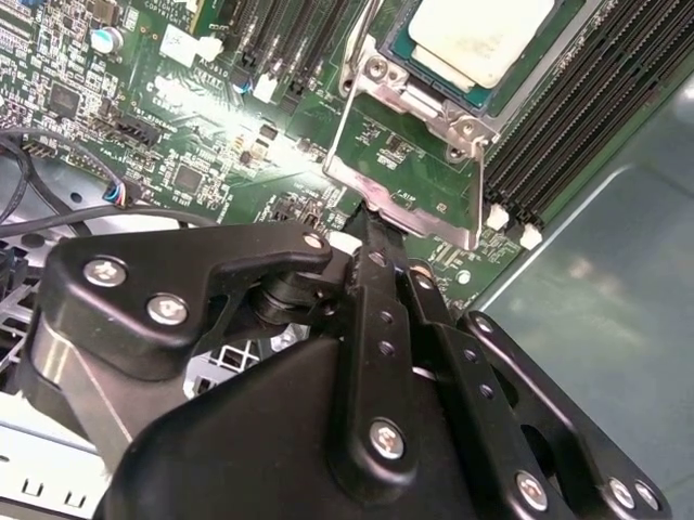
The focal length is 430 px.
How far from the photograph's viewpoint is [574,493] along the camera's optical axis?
0.084m

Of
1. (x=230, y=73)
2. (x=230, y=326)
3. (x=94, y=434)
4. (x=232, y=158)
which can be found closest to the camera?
(x=94, y=434)

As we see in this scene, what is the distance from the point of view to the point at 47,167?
21.0cm

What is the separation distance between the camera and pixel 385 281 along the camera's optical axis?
0.382 feet

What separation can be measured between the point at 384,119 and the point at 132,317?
14.8 centimetres

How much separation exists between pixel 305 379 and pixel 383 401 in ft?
0.047

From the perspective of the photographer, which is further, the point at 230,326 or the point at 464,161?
the point at 464,161

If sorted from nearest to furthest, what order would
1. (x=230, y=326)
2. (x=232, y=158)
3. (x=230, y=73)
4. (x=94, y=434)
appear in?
(x=94, y=434)
(x=230, y=326)
(x=230, y=73)
(x=232, y=158)

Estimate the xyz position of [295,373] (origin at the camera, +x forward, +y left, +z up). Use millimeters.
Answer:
(75, 9, -20)

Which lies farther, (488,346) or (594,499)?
(488,346)

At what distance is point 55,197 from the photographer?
202 millimetres

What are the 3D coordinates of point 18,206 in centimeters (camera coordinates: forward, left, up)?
(20.6, 15.8, 2.5)

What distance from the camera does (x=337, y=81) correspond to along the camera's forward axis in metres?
0.177

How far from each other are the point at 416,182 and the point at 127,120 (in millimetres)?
132

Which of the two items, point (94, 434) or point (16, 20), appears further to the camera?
point (16, 20)

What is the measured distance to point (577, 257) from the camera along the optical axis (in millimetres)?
191

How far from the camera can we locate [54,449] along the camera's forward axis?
0.180 m

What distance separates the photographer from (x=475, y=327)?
0.116m

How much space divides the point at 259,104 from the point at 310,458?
157mm

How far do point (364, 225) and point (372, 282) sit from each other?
0.043 metres

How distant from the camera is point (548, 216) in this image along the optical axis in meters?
0.208

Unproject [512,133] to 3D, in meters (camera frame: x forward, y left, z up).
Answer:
(0.187, -0.073, 0.054)
